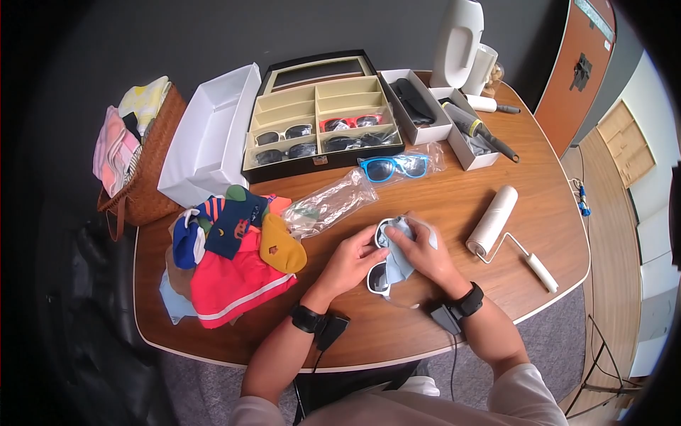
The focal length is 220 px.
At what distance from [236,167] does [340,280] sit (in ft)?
0.996

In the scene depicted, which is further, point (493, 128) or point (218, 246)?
point (493, 128)

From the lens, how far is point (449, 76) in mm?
453

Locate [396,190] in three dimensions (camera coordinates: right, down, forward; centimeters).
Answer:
(8.6, -5.2, 42.5)

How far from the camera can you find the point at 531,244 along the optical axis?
1.216ft

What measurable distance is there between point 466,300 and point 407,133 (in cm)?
37.7

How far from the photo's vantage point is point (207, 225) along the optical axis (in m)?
0.323

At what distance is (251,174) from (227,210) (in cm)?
13.2

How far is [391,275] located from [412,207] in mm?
137

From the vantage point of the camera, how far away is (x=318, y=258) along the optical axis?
390 millimetres

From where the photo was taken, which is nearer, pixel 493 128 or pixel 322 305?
pixel 322 305

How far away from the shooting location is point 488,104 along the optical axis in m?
0.472

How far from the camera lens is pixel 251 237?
1.142 feet

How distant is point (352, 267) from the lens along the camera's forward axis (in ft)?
1.038

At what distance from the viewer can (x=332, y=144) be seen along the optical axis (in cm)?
44.0

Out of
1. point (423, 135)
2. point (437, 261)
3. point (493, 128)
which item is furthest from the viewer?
point (493, 128)

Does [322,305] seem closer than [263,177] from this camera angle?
Yes

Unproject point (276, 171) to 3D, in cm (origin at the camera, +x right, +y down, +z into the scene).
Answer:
(-16.2, -9.7, 44.4)

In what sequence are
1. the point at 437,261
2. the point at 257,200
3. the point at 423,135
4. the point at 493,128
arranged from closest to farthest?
1. the point at 437,261
2. the point at 257,200
3. the point at 423,135
4. the point at 493,128

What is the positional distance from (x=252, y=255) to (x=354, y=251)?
0.186m

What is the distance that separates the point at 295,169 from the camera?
44.6cm

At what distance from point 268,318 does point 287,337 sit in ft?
0.374

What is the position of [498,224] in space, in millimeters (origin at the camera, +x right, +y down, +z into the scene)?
(272, 15, 344)
